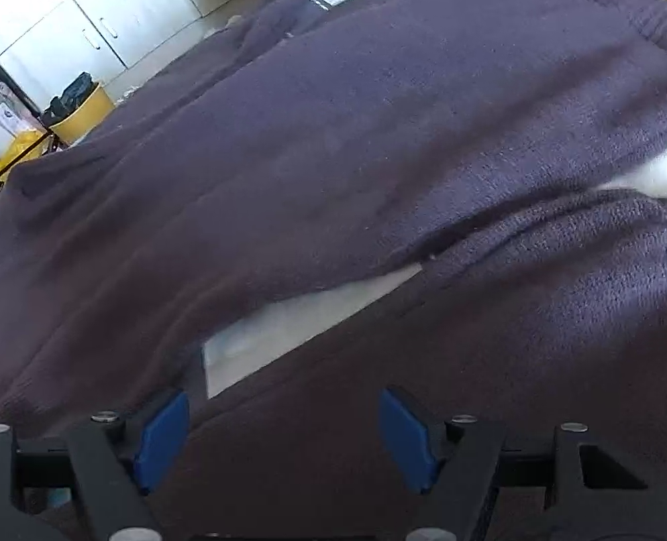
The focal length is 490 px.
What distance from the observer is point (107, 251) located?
34.8 centimetres

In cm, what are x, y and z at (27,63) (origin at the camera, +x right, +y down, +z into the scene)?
(-107.4, -76.6, 145.7)

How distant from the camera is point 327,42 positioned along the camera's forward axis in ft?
1.142

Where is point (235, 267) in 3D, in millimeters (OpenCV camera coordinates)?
(-55, -2, 283)

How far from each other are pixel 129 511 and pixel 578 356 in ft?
0.522

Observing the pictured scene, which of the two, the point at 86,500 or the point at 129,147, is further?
the point at 129,147

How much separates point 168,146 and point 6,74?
157.2 centimetres

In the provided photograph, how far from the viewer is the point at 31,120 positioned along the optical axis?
1.596m

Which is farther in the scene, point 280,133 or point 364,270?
point 280,133

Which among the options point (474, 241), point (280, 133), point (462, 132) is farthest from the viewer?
point (280, 133)

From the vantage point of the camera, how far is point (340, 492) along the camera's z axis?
0.584ft

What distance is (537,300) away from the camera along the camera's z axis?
0.608ft

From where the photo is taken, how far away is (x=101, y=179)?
40.1cm

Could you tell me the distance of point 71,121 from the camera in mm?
1336

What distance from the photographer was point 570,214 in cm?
20.6

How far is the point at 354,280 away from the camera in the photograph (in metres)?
0.247

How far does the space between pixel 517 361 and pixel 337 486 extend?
8.2 cm

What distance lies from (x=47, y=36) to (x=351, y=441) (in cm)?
184.9

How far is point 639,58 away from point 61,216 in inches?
18.64

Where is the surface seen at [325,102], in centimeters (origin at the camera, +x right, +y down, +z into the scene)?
(-0.4, -11.4, 33.1)

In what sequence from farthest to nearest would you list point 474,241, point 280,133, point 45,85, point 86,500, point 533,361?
point 45,85
point 280,133
point 474,241
point 533,361
point 86,500

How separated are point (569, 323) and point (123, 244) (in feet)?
0.974

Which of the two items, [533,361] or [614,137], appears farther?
[614,137]
